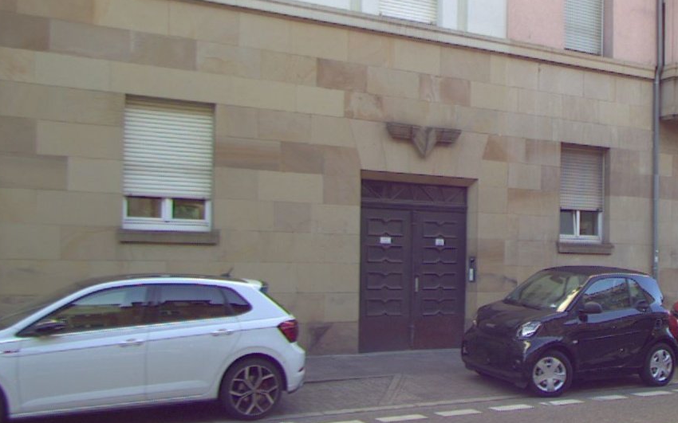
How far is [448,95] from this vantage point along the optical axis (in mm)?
13587

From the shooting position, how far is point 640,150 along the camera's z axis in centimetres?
1508

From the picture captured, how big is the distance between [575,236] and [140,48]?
27.2 ft

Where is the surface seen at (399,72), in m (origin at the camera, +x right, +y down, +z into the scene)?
(1.04, -2.24, 13.32)

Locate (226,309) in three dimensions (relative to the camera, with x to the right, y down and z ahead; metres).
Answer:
(-1.14, 1.00, 8.54)

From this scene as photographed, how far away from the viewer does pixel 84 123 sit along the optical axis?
1156cm

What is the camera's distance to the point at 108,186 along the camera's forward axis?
458 inches

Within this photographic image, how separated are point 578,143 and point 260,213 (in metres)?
6.45

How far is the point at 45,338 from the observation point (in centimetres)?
768

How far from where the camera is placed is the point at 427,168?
44.0 feet

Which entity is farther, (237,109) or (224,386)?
(237,109)

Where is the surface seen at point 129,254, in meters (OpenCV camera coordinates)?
(-2.87, 0.60, 11.68)

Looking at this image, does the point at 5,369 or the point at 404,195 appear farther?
the point at 404,195

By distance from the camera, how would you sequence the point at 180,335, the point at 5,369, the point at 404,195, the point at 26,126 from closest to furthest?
the point at 5,369, the point at 180,335, the point at 26,126, the point at 404,195

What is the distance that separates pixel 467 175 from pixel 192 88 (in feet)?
15.7

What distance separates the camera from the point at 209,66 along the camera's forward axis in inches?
480

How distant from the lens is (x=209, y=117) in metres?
12.2

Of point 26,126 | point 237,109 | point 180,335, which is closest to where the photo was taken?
point 180,335

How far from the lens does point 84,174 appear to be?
11.5 metres

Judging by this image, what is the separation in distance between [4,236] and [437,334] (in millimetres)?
6754

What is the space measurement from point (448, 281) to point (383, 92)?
3367 mm

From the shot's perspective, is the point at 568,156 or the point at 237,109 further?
the point at 568,156

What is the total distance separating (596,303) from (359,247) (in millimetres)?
4706
